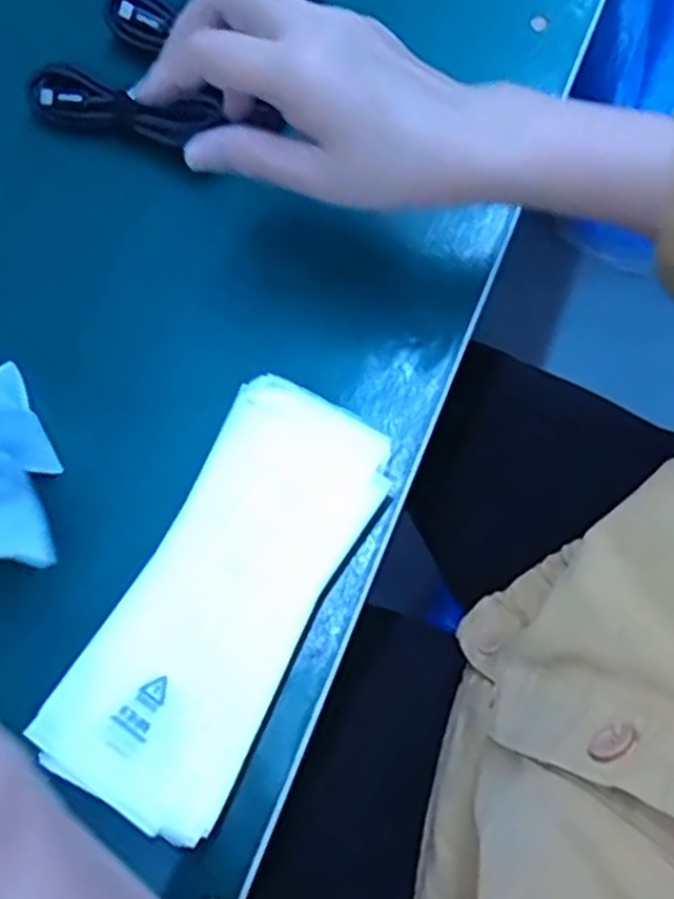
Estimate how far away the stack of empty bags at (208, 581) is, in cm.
35.9
